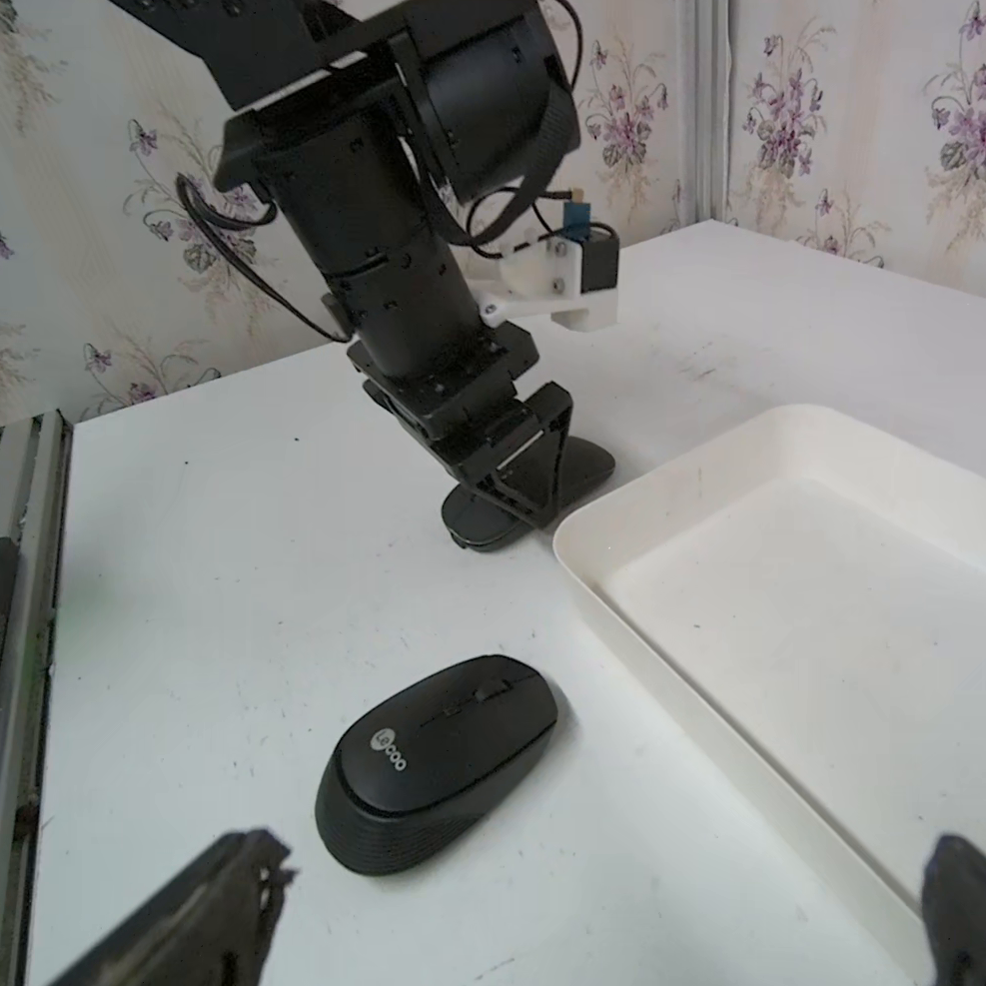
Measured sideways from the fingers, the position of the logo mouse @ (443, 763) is 5.1 centimetres to the left.
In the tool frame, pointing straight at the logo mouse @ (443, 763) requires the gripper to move down.
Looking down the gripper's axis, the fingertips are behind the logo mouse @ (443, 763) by 12.2 centimetres.
